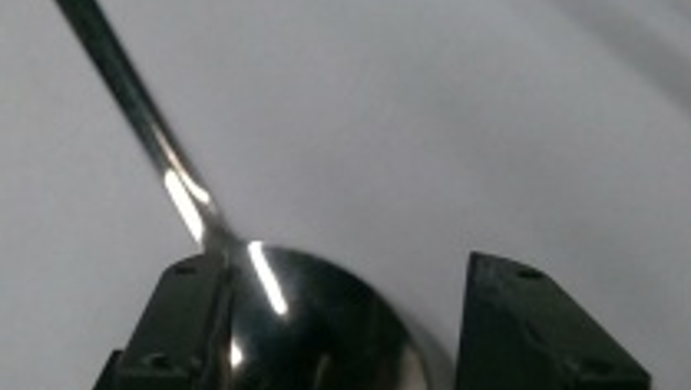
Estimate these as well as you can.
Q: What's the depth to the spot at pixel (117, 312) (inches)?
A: ~4.7 inches
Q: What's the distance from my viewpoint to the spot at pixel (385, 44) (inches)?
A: ~5.6 inches
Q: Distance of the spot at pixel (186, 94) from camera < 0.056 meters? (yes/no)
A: no
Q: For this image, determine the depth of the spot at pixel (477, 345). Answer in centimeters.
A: ~8.9 centimeters
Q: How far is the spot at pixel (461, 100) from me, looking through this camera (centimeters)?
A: ~13.5 centimeters
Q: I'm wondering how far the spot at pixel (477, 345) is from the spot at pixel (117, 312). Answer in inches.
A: ~2.4 inches
